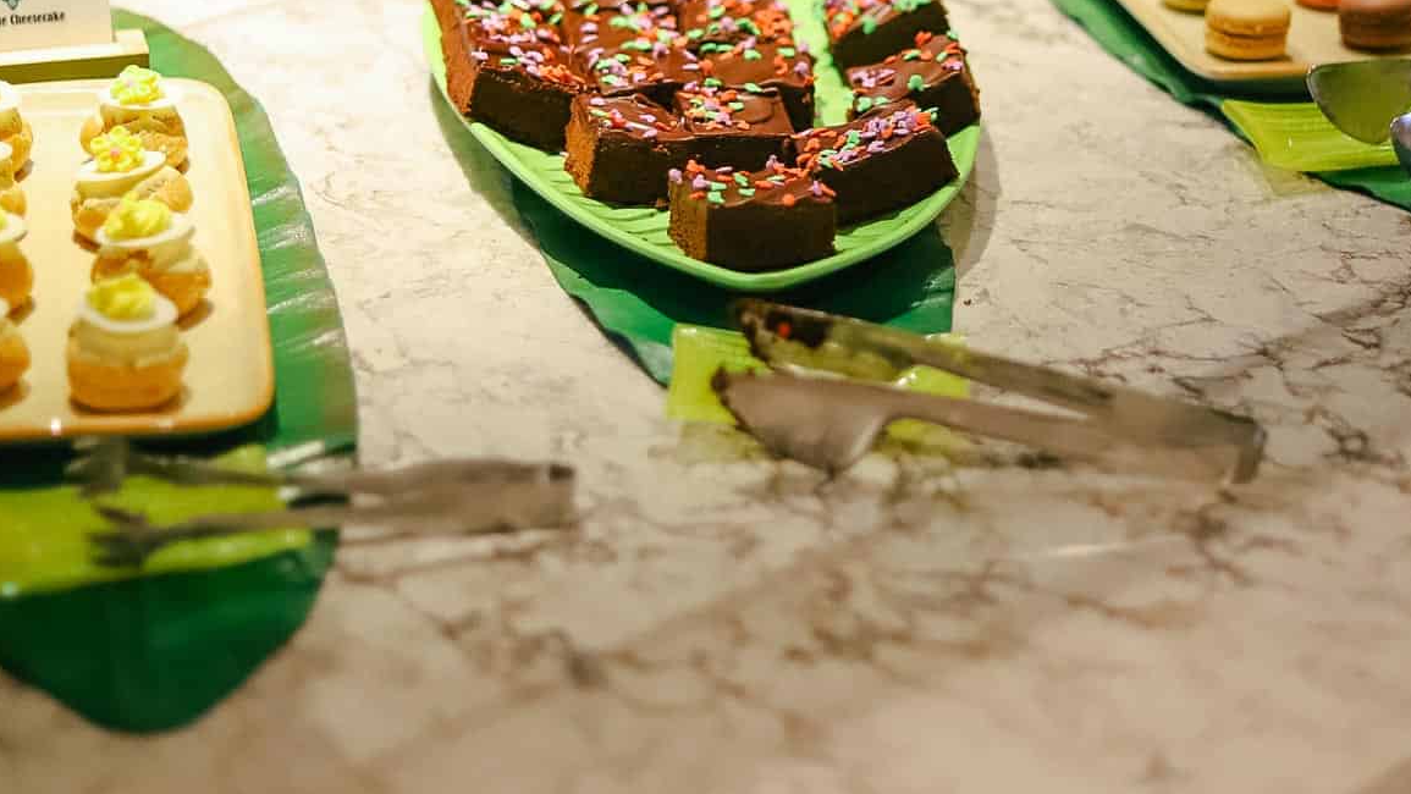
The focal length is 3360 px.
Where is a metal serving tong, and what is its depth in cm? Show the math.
Pixel: (867, 408)
Endpoints: (717, 373), (1263, 447)
Span in the image = sqrt((1263 - 717)^2 + (447 - 373)^2) = 551 px
Actual span: about 20.9 cm
Distance = focal length * actual span / span in the image = 3360 * 20.9 / 551 = 127.4 cm
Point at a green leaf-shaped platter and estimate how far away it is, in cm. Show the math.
Pixel: (651, 226)
Endpoints: (497, 160), (977, 125)
Span in the image = sqrt((977 - 497)^2 + (160 - 125)^2) = 481 px
Actual span: about 20.5 cm
Distance = focal length * actual span / span in the image = 3360 * 20.5 / 481 = 143.2 cm
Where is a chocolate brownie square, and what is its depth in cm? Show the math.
Pixel: (750, 216)
Endpoints: (672, 208), (837, 226)
Span in the image = sqrt((837 - 672)^2 + (226 - 208)^2) = 166 px
Actual span: about 6.7 cm
Distance = focal length * actual span / span in the image = 3360 * 6.7 / 166 = 135.6 cm
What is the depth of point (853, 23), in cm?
153.7
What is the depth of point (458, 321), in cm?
136.6
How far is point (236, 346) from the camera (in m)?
1.296
